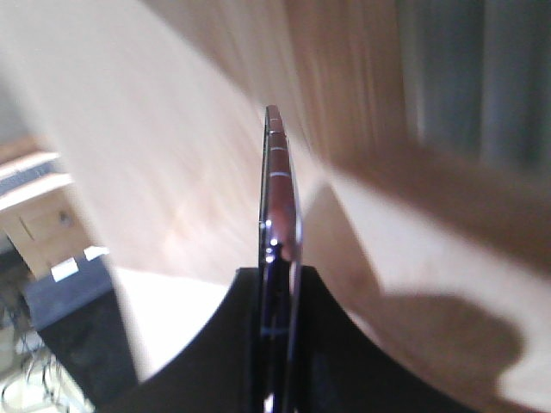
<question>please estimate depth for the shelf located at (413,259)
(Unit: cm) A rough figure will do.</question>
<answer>27</answer>
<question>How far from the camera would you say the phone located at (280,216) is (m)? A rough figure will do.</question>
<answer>0.09</answer>
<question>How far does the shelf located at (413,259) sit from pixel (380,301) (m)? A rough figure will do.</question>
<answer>0.04</answer>
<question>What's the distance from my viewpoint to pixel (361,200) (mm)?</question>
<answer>350</answer>
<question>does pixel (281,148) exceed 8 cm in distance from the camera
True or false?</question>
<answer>true</answer>
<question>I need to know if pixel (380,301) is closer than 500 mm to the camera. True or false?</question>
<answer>true</answer>
